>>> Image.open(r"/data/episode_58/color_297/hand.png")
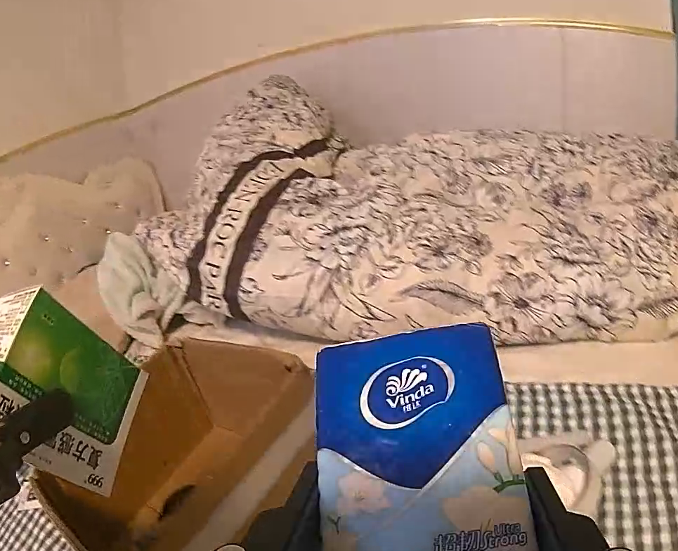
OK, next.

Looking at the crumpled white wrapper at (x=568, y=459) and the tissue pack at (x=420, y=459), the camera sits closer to the tissue pack.
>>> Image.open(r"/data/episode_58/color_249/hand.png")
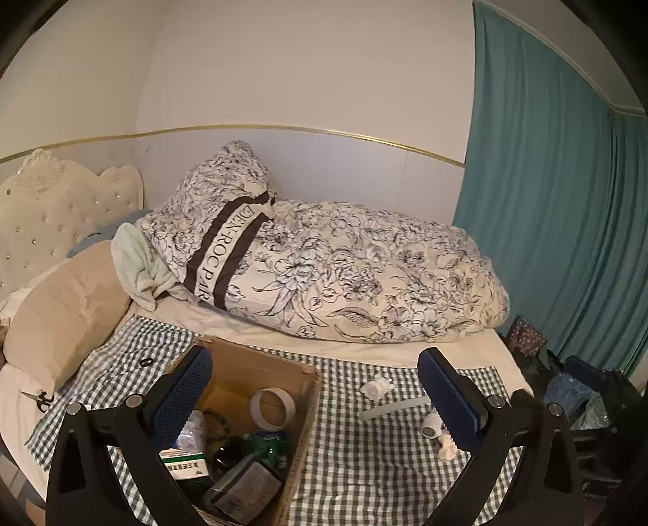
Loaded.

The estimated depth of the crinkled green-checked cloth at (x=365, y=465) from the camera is 0.350m.
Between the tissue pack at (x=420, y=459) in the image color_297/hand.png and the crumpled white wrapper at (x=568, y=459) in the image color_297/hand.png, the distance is 0.348m.
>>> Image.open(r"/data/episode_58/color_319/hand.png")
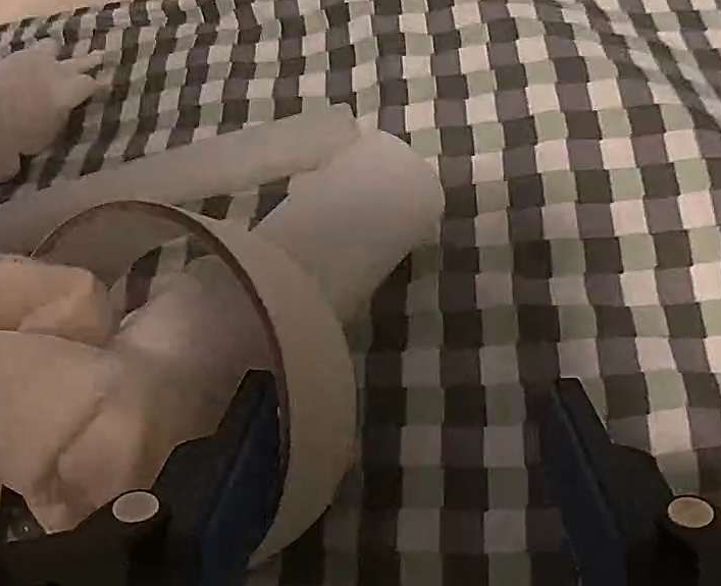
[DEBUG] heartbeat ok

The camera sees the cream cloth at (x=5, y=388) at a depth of 0.104m.
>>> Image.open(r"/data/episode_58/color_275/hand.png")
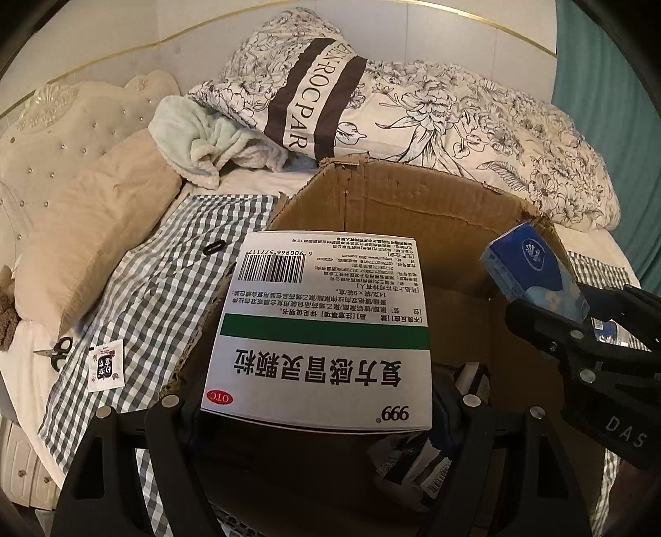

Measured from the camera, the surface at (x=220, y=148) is 0.476m away.
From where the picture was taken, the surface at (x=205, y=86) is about 0.408m away.
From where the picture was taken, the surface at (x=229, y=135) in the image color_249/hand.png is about 1.168m away.
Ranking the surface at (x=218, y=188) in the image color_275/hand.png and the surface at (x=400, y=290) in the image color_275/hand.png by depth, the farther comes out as the surface at (x=218, y=188) in the image color_275/hand.png.
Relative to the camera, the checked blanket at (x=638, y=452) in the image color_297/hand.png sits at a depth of 0.361m.
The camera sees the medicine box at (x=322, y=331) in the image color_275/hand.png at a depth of 0.082m.
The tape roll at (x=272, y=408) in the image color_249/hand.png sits 0.443m from the camera.
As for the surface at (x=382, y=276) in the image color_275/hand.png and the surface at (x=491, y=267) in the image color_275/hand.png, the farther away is the surface at (x=491, y=267) in the image color_275/hand.png.
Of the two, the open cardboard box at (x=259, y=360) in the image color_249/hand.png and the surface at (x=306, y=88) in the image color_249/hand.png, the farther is the surface at (x=306, y=88) in the image color_249/hand.png.
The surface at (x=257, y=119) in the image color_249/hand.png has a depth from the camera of 1.120m.
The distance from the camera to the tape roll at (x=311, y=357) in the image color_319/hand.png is 0.118m.
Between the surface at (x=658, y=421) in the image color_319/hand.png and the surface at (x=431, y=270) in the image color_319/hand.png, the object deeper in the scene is the surface at (x=431, y=270) in the image color_319/hand.png.
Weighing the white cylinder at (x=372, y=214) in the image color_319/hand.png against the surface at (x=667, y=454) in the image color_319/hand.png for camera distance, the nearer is the surface at (x=667, y=454) in the image color_319/hand.png.
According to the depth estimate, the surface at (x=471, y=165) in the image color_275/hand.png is 0.364m from the camera.
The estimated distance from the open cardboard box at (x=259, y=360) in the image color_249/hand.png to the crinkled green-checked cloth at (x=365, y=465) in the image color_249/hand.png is 0.276m.
